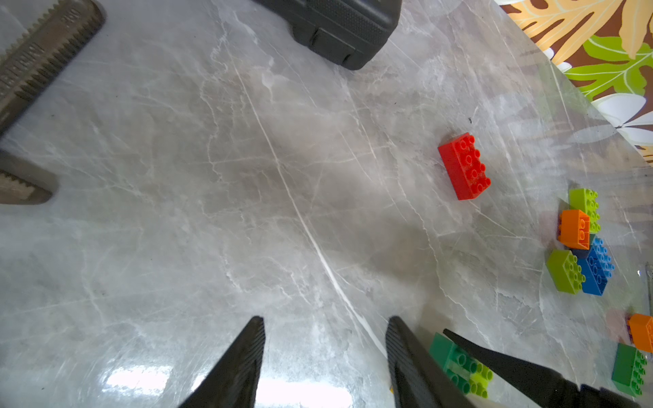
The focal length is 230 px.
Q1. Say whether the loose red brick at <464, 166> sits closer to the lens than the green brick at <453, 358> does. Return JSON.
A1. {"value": false}

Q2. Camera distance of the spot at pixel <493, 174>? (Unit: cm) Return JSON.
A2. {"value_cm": 29.8}

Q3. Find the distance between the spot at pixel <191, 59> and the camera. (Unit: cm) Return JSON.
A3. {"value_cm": 16.9}

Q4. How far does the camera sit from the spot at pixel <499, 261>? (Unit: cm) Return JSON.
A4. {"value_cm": 28.8}

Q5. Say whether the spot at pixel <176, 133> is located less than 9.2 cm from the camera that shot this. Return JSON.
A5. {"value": false}

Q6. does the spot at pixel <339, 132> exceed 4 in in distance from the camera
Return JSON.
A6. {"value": true}

